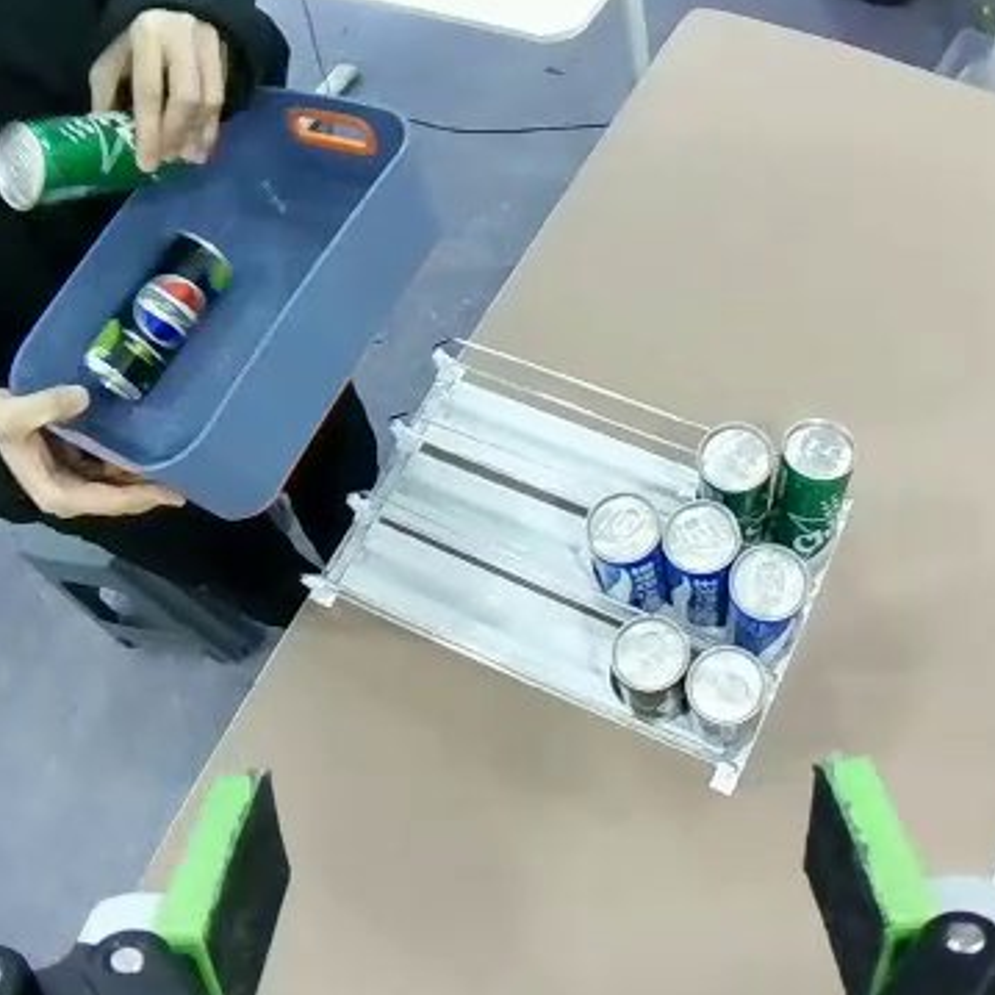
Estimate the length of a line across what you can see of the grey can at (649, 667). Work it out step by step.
Real span ≈ 4.9 cm
Edge pixels: (611, 663), (685, 671)
Span in pixels = √((685 - 611)² + (671 - 663)²) = 74 px
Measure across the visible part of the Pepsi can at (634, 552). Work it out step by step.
Real span ≈ 4.6 cm
Edge pixels: (592, 556), (661, 550)
Span in pixels = √((661 - 592)² + (556 - 550)²) = 69 px
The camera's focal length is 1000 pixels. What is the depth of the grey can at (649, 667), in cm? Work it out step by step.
Depth = focal length × real span / span in pixels = 1000 × 4.9 / 74 = 66.2 cm
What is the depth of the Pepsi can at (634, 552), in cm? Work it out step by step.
Depth = focal length × real span / span in pixels = 1000 × 4.6 / 69 = 66.7 cm
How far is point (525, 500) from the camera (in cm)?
83.0
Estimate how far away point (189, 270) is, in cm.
66.9
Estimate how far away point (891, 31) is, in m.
2.150
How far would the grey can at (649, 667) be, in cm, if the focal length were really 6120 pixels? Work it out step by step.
Depth = focal length × real span / span in pixels = 6120 × 4.9 / 74 = 405.2 cm
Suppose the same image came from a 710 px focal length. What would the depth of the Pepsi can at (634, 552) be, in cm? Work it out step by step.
Depth = focal length × real span / span in pixels = 710 × 4.6 / 69 = 47.3 cm
